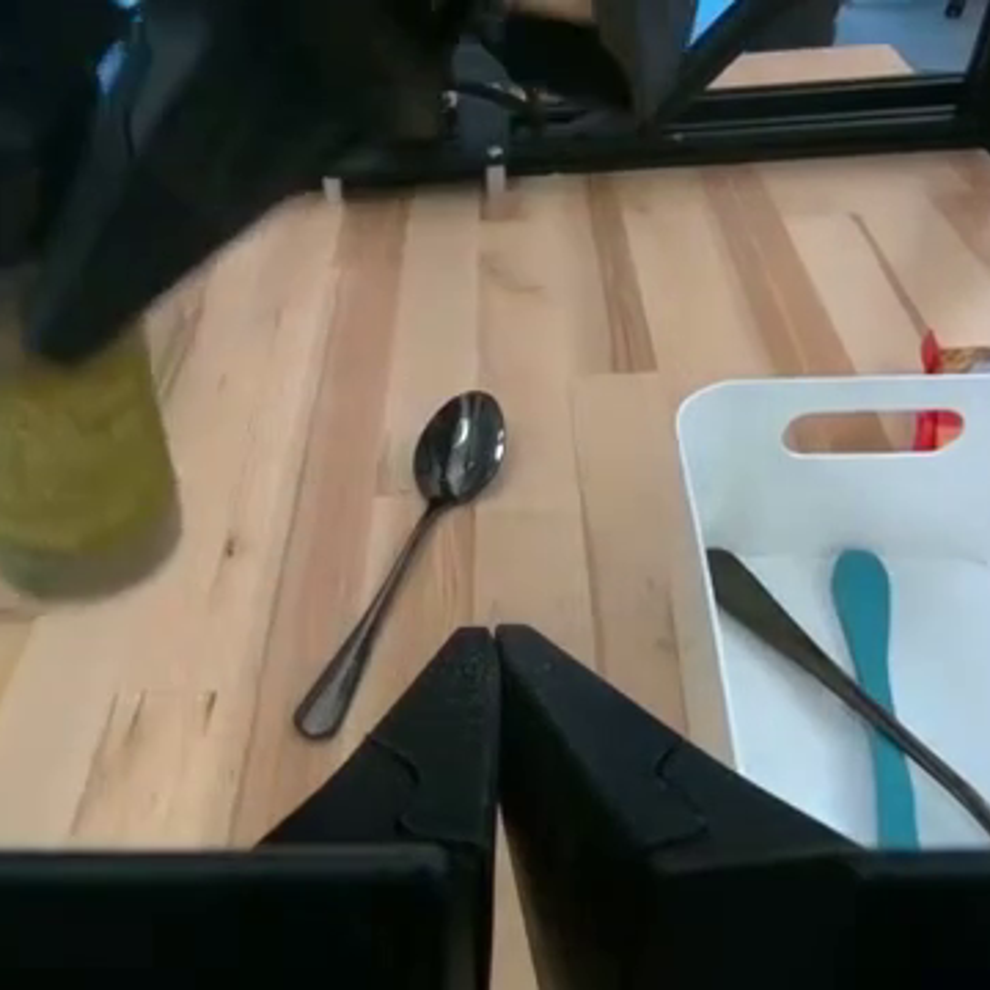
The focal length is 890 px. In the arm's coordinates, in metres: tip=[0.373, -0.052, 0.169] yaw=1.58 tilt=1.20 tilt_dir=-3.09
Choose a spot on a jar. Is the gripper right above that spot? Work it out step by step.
Jar: at (59, 438)
Where the gripper would land: below the picture
Offset right in the picture ≈ -0.080 m
Offset up in the picture ≈ 0.066 m
Picture right, in the arm's axes = (cos(yaw), sin(yaw)) = (cos(1.58), sin(1.58)) = (-0.009, 1.000)
Picture up, in the arm's axes = (-sin(yaw), cos(yaw)) = (-1.000, -0.009)
Move = offset right × picture right + offset up × picture up = -0.080 × (-0.009, 1.000) + 0.066 × (-1.000, -0.009) = (-0.065, -0.081) m
Goal = tip + move = (0.373, -0.052) + (-0.065, -0.081) = (0.308, -0.133) m
Length of the move = √((-0.065)² + (-0.081)²) = 0.104 m
Lined up (within 0.02 m)? 0.104 ≥ 0.02, so no
